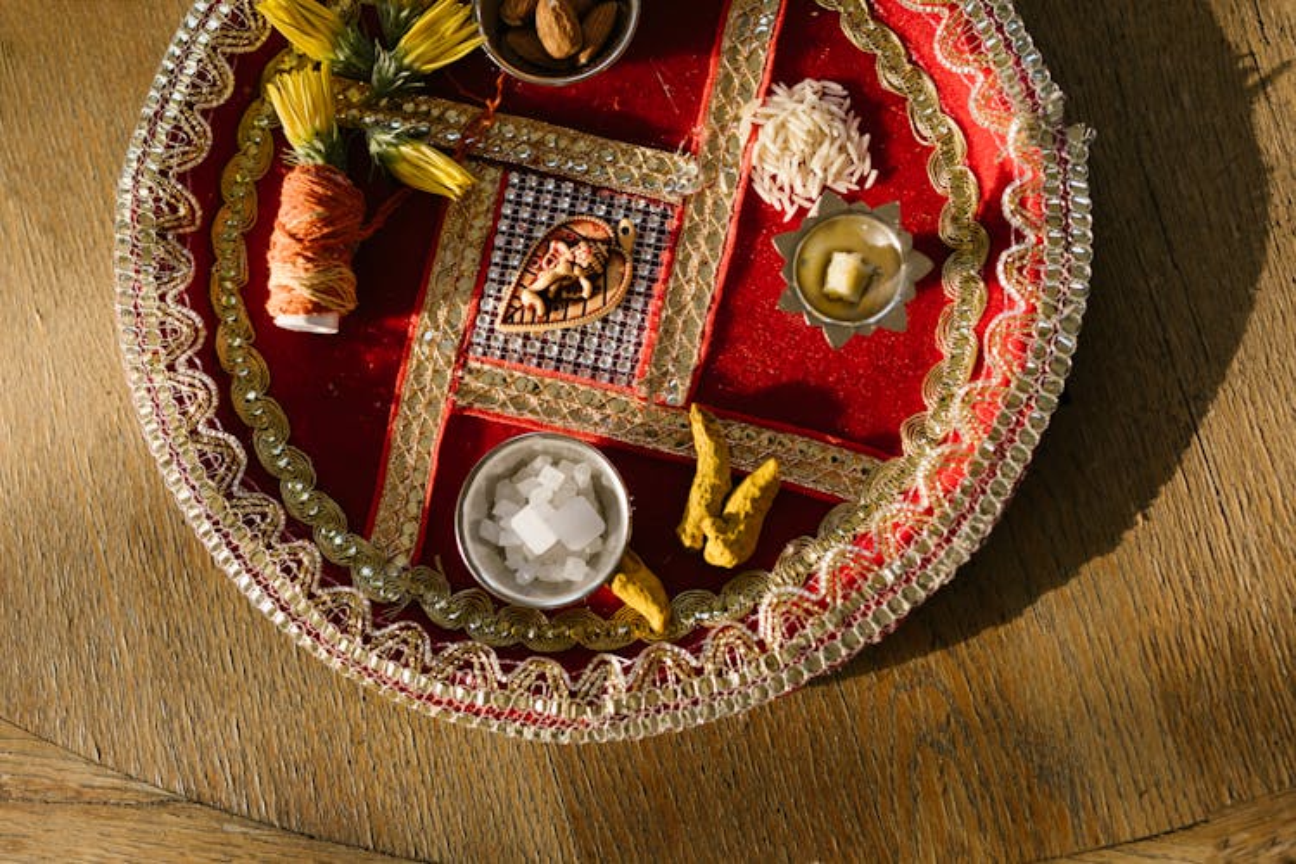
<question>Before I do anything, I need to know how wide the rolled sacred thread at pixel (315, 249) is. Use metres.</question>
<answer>0.026</answer>
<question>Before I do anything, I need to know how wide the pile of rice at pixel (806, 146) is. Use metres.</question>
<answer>0.041</answer>
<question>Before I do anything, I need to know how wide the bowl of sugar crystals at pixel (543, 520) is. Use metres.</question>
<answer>0.057</answer>
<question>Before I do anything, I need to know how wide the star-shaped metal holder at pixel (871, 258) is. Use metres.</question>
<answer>0.047</answer>
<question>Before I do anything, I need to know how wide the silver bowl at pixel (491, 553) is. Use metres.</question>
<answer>0.056</answer>
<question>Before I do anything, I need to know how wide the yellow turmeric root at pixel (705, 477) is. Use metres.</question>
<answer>0.012</answer>
